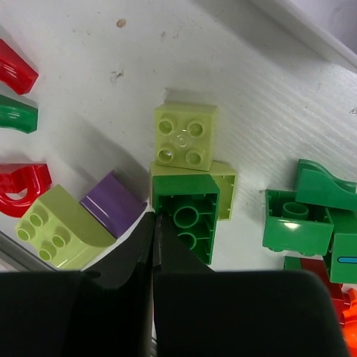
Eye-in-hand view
Which is closer to where the photo was taken from, the upturned green brick located at (189,216) or the surface at (209,301)? Reply in plain English.
Answer:
The surface at (209,301) is nearer.
Check the photo: how much farther is the surface at (46,166) than the surface at (331,129) (cm)? Reply in plain English.
Answer:
It's 5.5 cm farther away.
closer one? the surface at (340,40) / the surface at (154,89)
Reply in plain English.
Answer:
The surface at (340,40).
The surface at (75,22): less than 7 cm from camera?
Answer:
No
Checking: how far is the surface at (4,18) from my camera right now (cm)? Reply in plain English.
Answer:
Close to 17.2 cm.
How long would a straight line from the upturned green brick located at (189,216) to the surface at (209,301) be (cm)? Reply in plain English.
Answer:
Straight line: 11.7 cm.
Distance of the surface at (75,22) relative to the surface at (340,40) (cm)? Reply in plain English.
Answer:
It's about 13.7 cm.
